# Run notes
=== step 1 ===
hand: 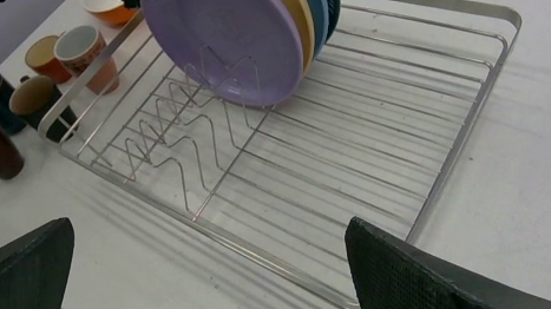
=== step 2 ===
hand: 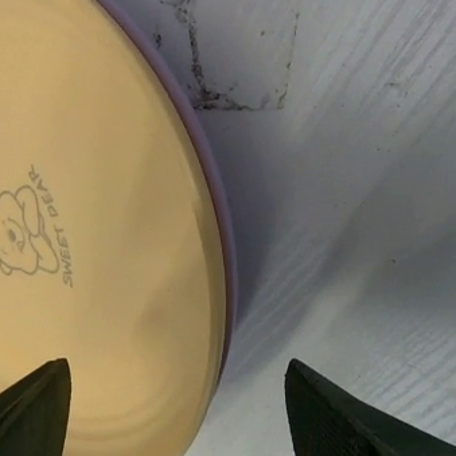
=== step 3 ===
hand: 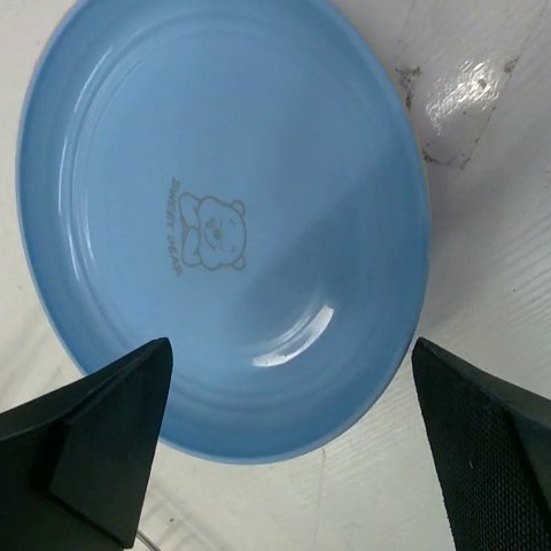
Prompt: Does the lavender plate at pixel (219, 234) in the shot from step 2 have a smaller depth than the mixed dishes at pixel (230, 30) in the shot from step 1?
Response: yes

